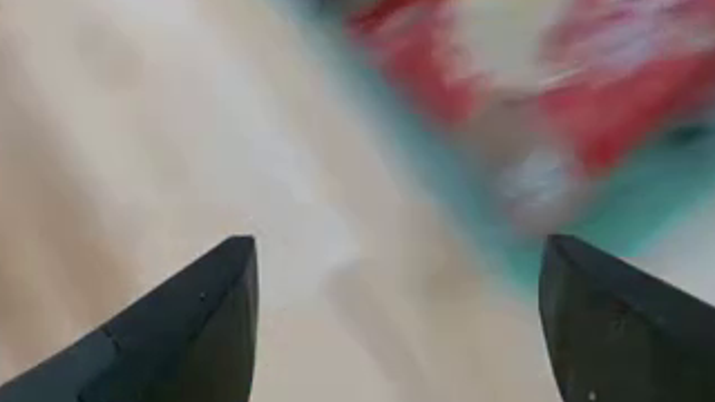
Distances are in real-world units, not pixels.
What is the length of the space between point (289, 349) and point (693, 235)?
0.16 metres

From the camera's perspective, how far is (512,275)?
276 mm

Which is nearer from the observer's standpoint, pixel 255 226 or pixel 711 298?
pixel 711 298

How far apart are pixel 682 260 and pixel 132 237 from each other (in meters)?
0.23

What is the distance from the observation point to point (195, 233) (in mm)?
323

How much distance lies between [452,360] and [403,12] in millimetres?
128

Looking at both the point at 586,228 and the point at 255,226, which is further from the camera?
the point at 255,226

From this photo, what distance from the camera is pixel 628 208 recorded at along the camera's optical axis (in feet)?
0.82

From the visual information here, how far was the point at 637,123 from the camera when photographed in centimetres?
20.7

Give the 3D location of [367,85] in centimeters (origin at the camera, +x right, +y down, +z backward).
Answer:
(0.4, -5.0, -31.3)

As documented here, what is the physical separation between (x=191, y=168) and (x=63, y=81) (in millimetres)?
91

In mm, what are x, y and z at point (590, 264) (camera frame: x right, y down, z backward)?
(30, 8, -97)

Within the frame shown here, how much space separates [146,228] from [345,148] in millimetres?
99

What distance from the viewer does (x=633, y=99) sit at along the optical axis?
205 mm

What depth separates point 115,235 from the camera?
1.096 ft

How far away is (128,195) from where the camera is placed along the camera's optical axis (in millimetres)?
336

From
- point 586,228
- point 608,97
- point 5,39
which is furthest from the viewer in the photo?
point 5,39

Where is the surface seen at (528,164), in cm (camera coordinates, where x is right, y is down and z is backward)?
(4.9, -1.1, -21.1)

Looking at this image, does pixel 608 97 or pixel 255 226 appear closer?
pixel 608 97

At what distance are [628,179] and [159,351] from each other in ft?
0.69

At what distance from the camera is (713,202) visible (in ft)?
0.85

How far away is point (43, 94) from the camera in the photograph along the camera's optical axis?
36.2cm

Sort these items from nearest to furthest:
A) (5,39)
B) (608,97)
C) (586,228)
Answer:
(608,97), (586,228), (5,39)
